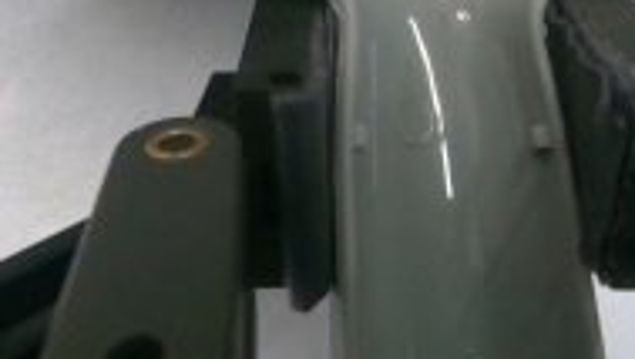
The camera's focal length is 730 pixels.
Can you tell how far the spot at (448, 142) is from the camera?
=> Estimated at 9.1 cm.
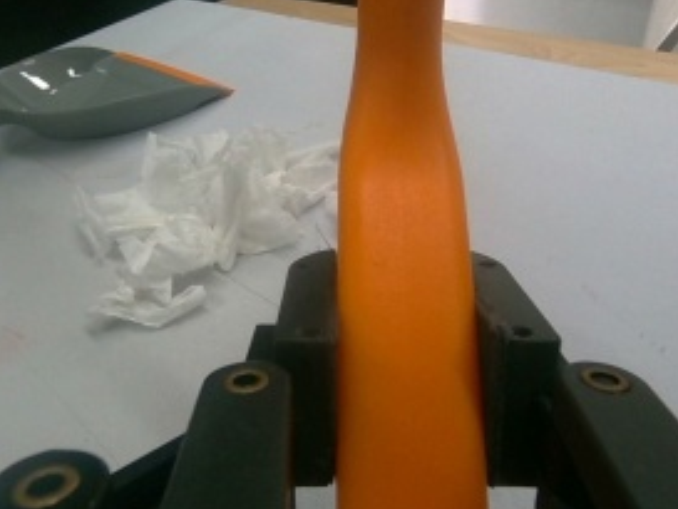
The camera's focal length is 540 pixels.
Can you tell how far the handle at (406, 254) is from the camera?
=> Estimated at 8.7 cm.
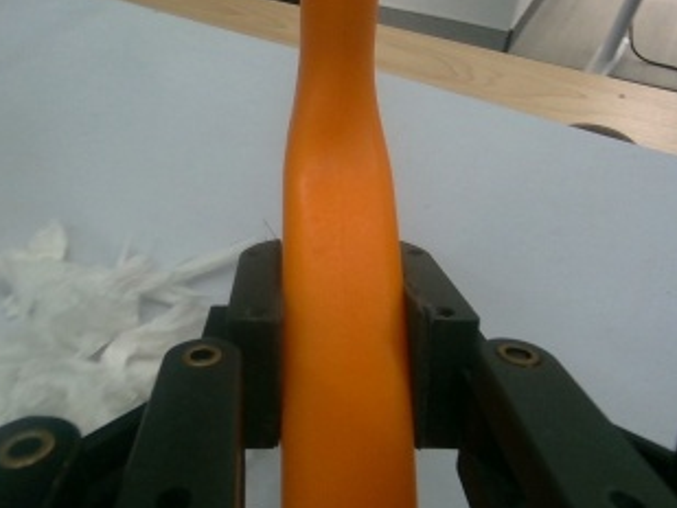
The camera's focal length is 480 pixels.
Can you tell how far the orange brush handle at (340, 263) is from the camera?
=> Estimated at 8.9 cm.
